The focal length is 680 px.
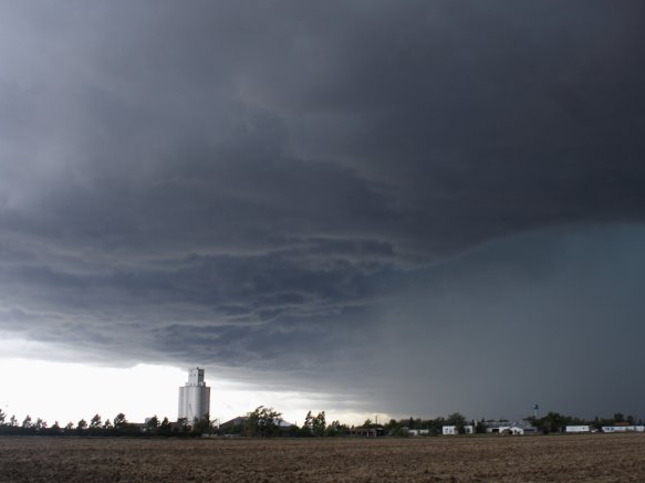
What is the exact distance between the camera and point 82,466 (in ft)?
153

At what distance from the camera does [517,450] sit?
7795cm

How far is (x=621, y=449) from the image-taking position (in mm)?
73525

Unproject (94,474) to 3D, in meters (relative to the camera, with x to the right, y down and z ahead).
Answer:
(-13.56, 13.93, 41.06)

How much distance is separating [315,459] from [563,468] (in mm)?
23057

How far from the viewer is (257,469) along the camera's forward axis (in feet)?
159

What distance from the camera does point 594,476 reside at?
1619 inches

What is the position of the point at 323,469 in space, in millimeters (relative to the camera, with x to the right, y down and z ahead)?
(94, 16397, 49285)

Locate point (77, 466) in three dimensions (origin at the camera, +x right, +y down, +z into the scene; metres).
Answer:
(-16.50, 15.27, 46.55)

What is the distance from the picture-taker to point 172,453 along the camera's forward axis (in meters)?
71.0

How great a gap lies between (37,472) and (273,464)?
60.6ft

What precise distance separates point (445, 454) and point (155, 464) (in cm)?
3111

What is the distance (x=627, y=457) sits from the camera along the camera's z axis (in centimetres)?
5869

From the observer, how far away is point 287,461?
58.3 metres

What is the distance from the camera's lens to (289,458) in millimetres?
63858

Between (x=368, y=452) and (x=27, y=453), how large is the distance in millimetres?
35807
